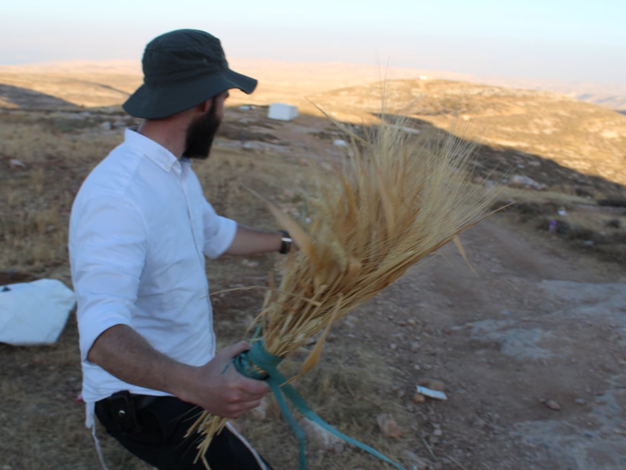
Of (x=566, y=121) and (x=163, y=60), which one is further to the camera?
(x=566, y=121)

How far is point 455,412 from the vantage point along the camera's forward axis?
3331 millimetres

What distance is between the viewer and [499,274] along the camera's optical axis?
21.6 ft

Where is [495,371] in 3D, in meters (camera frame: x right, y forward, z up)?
(1.42, 3.79, -1.06)

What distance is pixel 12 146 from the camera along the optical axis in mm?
10777

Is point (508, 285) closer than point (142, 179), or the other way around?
point (142, 179)

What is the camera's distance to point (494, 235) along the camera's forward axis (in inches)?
343

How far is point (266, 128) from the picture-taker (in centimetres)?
1791

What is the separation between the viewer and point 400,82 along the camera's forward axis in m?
29.2

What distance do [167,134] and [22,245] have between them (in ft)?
16.7

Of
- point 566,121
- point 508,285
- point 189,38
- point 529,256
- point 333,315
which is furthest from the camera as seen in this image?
point 566,121

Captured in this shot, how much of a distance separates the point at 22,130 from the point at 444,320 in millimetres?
13187

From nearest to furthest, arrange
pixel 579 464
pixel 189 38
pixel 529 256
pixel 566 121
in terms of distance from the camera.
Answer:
pixel 189 38
pixel 579 464
pixel 529 256
pixel 566 121

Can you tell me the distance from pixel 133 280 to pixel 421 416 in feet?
8.23

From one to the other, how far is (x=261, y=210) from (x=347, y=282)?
21.9ft

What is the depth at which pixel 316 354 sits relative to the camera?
1263 mm

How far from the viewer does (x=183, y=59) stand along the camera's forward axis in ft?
5.23

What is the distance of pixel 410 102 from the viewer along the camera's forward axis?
1.69m

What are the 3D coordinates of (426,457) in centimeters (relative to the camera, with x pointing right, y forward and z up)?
(67, 288, -131)

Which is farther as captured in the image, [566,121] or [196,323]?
[566,121]

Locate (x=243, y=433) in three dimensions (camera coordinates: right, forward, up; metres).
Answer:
(-0.41, 2.95, -1.19)

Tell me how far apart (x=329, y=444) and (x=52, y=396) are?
1.82 metres

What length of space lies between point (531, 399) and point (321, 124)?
1790 centimetres
